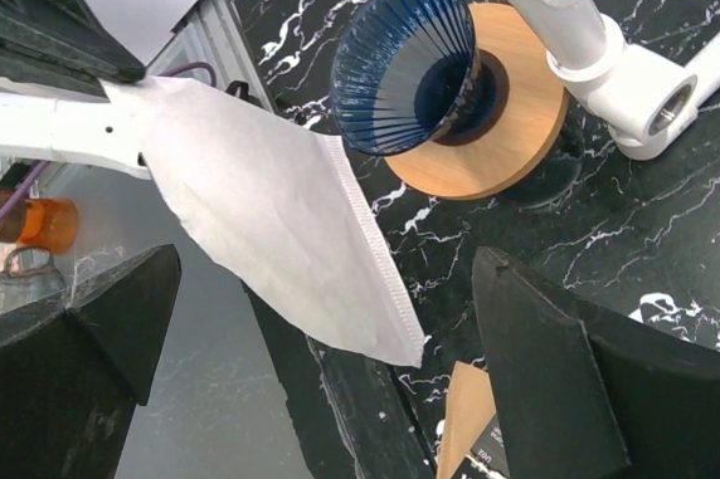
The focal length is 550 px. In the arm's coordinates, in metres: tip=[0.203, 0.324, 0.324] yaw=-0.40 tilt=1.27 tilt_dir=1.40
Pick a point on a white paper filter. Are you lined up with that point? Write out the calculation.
White paper filter: pixel (253, 180)
Where the gripper would land if lowered vertically: (367, 269)
Offset right in the picture ~ -0.023 m
Offset up in the picture ~ 0.025 m
Picture right, in the arm's axes = (cos(yaw), sin(yaw)) = (cos(-0.40), sin(-0.40)) = (0.921, -0.389)
Picture up, in the arm's axes = (-sin(yaw), cos(yaw)) = (0.389, 0.921)
Move = offset right * picture right + offset up * picture up = -0.023 * (0.921, -0.389) + 0.025 * (0.389, 0.921) = (-0.011, 0.032) m
Goal = tip + move = (0.203, 0.324) + (-0.011, 0.032) = (0.192, 0.356) m
Length of the move = sqrt((-0.011)**2 + 0.032**2) = 0.034 m
Lined up (within 0.02 m)? 0.034 >= 0.02, so no
